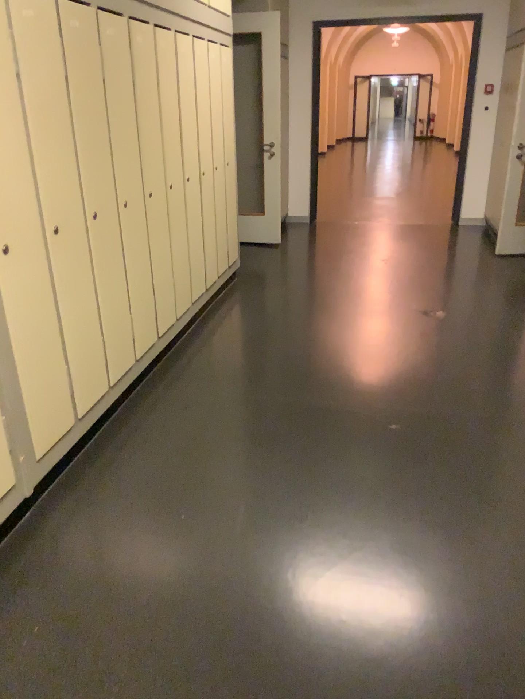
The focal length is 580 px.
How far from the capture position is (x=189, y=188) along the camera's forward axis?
3578mm

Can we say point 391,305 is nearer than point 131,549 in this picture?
No

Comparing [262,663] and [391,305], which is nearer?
[262,663]

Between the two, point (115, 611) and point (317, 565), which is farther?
point (317, 565)

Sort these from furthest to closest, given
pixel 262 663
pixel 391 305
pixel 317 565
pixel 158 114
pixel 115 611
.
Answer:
pixel 391 305 → pixel 158 114 → pixel 317 565 → pixel 115 611 → pixel 262 663

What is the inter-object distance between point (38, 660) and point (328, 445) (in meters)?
1.39

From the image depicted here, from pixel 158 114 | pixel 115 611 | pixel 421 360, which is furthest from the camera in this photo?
pixel 421 360

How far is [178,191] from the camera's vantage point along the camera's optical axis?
3391 mm

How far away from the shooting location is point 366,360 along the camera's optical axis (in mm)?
3357

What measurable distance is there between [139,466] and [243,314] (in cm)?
188

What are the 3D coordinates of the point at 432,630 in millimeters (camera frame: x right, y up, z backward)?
(485, -822, -1644)

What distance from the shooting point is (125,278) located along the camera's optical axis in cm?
280

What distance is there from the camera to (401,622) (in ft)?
5.48

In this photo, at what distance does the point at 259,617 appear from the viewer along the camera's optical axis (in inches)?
66.8

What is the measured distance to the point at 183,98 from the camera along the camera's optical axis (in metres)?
3.37

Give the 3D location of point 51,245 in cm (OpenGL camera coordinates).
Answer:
(-77, 35, -212)

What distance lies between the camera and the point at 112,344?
8.89 feet

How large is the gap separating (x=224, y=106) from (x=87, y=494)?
10.4ft

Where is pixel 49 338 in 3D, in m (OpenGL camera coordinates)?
(-0.79, 0.01, -2.15)

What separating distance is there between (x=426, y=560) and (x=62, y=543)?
123cm

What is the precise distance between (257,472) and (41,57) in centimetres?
173

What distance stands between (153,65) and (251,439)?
6.31 ft

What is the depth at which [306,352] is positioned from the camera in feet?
11.4
